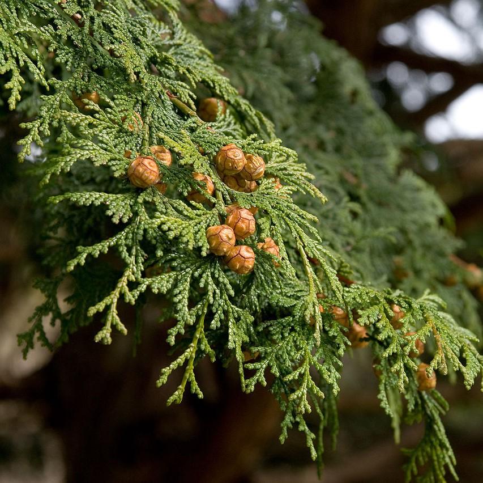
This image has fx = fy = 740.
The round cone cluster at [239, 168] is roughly 1.7 cm across.
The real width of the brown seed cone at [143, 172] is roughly 1.0 cm.
